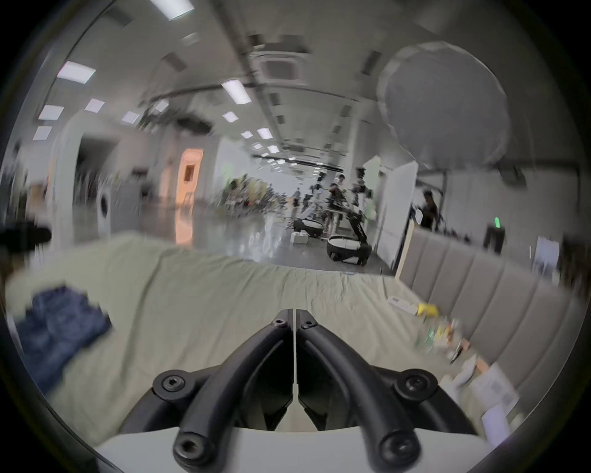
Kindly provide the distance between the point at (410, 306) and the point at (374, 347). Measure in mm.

329 millimeters

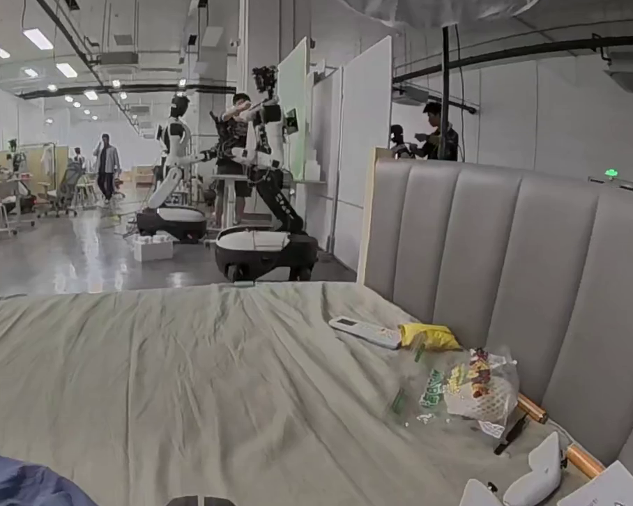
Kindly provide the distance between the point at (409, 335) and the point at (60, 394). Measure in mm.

595 millimeters

